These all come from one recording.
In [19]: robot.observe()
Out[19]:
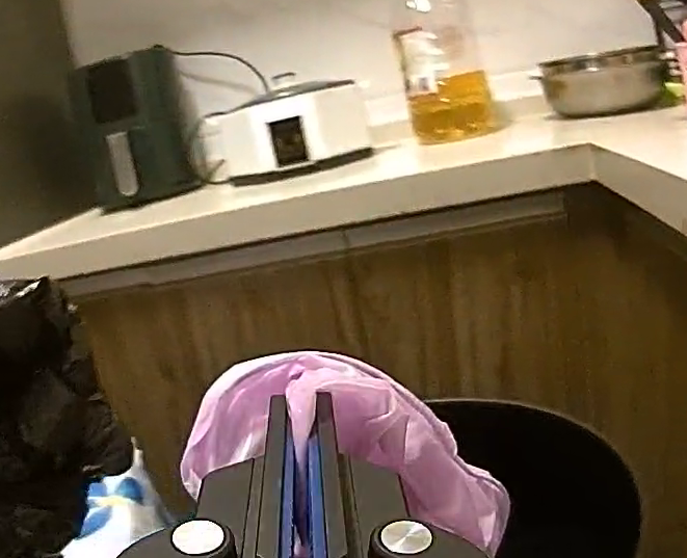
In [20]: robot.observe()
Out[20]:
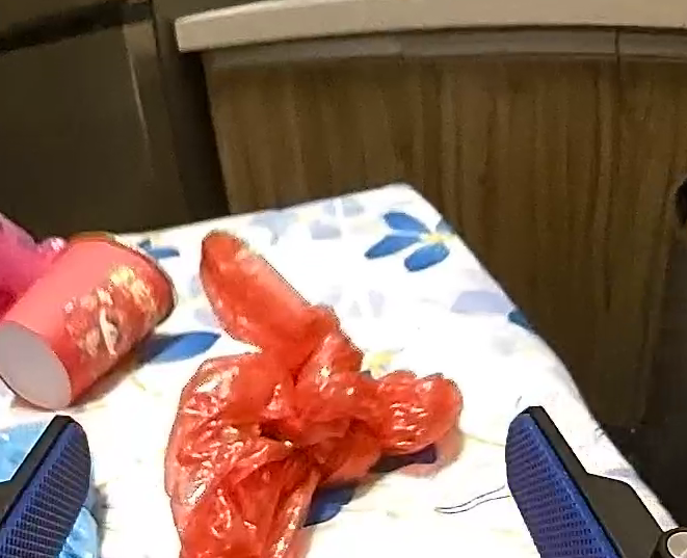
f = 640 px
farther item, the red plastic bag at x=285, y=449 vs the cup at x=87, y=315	The cup
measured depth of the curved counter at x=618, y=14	26.6 inches
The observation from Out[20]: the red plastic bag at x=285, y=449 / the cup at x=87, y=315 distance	5.0 inches
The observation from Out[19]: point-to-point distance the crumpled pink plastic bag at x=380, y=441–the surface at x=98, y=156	44.6 inches
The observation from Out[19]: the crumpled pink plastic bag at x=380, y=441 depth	5.1 inches
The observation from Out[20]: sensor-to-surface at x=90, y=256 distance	12.0 inches
